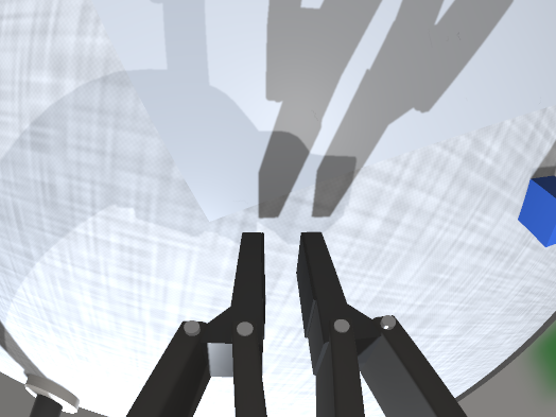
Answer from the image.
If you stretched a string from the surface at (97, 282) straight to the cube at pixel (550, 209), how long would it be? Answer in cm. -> Measured point to point, the surface at (97, 282) and the cube at pixel (550, 209) are 28.5 centimeters apart.
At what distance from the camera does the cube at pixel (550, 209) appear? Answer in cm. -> The cube at pixel (550, 209) is at a depth of 11.7 centimeters.
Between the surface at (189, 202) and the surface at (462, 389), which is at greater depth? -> Of the surface at (189, 202) and the surface at (462, 389), the more distant from the viewpoint is the surface at (462, 389).
